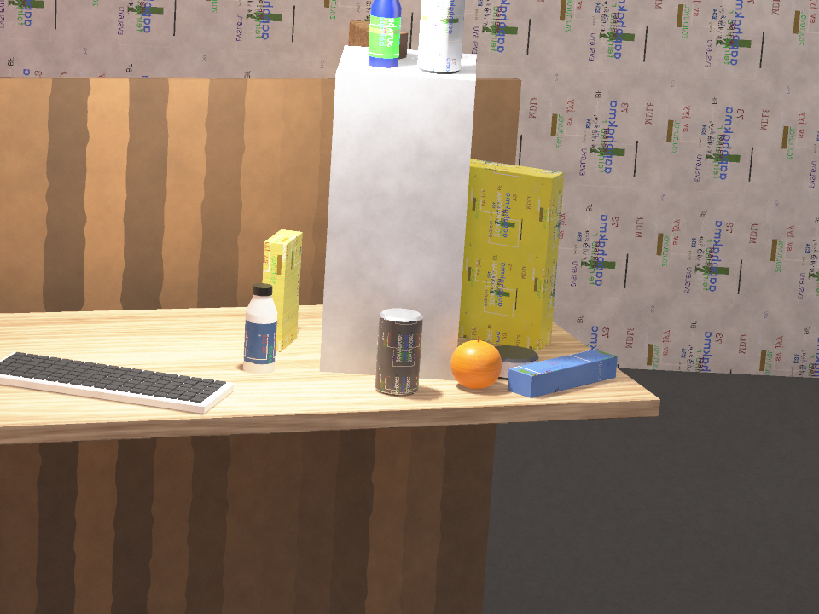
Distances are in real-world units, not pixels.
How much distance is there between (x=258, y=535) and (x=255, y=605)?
131 mm

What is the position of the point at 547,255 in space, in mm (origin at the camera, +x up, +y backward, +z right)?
(83, -4272, 222)

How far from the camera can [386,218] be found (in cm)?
405.0

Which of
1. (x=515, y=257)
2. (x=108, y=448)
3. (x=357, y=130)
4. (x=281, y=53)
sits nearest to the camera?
(x=357, y=130)

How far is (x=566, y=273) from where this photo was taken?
6.81m

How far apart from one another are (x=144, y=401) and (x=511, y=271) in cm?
71.7

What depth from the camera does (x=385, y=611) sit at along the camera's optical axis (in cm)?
482.0

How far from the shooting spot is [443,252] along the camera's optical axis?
4.06 meters

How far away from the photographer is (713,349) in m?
6.88

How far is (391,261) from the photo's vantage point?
4.07 meters

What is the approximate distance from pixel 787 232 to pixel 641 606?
5.995 ft

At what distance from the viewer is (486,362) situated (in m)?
4.04

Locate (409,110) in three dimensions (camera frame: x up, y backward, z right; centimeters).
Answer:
(29.7, -400.7, -0.1)

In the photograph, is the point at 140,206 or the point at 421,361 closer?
the point at 421,361

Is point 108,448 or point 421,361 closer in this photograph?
point 421,361

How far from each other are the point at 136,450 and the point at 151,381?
0.65 meters

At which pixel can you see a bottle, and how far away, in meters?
[260,331], 4.067 meters

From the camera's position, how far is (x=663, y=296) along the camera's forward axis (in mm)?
6833
